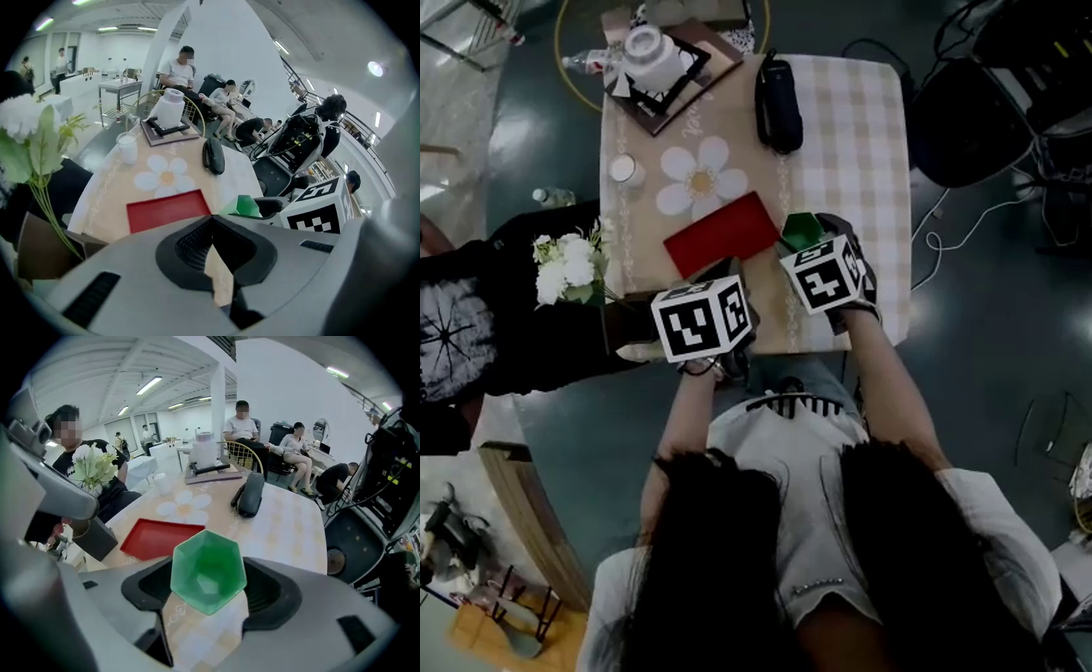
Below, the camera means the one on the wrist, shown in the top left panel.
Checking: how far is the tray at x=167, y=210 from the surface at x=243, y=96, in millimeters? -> Looks like 3541 mm.
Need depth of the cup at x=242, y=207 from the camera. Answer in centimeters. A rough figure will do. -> Close to 21 cm.
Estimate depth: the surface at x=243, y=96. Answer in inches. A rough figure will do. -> 104 in from the camera.
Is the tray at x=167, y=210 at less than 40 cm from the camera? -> yes
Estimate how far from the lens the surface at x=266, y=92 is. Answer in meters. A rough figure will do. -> 2.52 m or so.
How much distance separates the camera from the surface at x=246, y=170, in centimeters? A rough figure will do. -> That's 49 cm.
